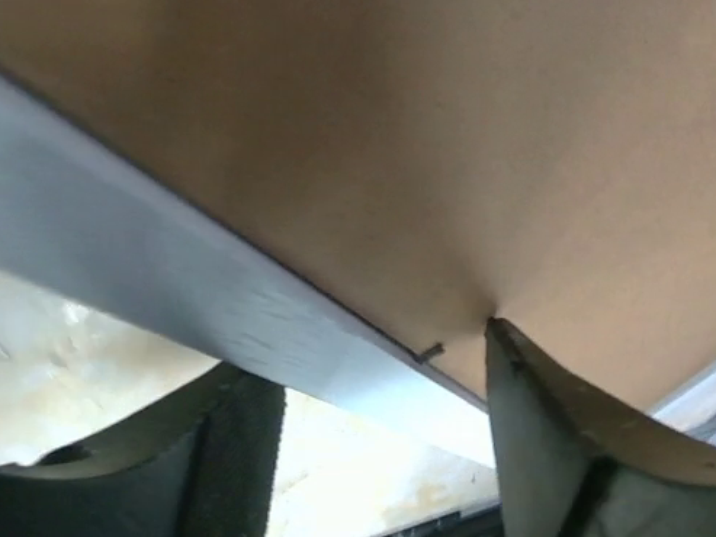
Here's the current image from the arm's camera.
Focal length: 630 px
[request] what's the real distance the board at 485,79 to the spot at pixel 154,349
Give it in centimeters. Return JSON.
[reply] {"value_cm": 8.4}
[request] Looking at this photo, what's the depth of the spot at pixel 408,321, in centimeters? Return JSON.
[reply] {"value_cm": 14.6}
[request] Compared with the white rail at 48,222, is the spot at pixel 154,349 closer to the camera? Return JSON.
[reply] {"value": false}
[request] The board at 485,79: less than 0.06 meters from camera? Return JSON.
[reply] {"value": false}
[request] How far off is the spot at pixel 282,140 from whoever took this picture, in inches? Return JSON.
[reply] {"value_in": 3.8}
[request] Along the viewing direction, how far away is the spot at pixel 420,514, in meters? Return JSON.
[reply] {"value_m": 0.334}
